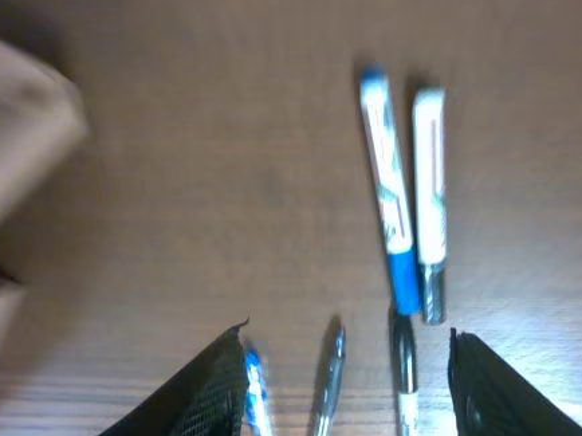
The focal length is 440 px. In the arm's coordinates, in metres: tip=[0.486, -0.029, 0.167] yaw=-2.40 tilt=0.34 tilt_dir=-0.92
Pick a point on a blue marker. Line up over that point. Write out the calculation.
Blue marker: pixel (376, 103)
Where the gripper would land: (342, 226)
Offset right in the picture ≈ 0.018 m
Offset up in the picture ≈ 0.072 m
Picture right, in the arm's axes = (cos(yaw), sin(yaw)) = (cos(-2.40), sin(-2.40)) = (-0.737, -0.675)
Picture up, in the arm's axes = (-sin(yaw), cos(yaw)) = (0.675, -0.737)
Move = offset right · picture right + offset up · picture up = 0.018 · (-0.737, -0.675) + 0.072 · (0.675, -0.737) = (0.035, -0.065) m
Goal = tip + move = (0.486, -0.029) + (0.035, -0.065) = (0.521, -0.094) m
Distance to move = √(0.035² + (-0.065)²) = 0.074 m
Lined up to begin with (within 0.02 m)? 0.074 ≥ 0.02, so no
